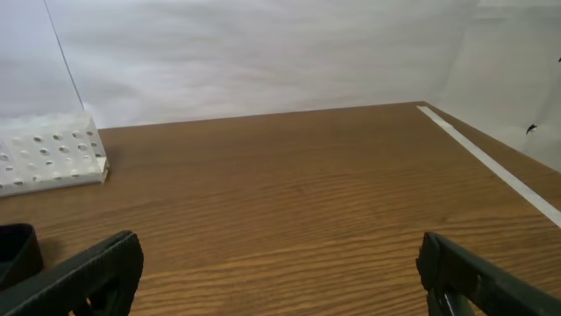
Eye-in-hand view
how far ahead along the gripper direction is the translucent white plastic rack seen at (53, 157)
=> The translucent white plastic rack seen at (53, 157) is 9.3 in ahead.
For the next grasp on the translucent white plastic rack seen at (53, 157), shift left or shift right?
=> Left!
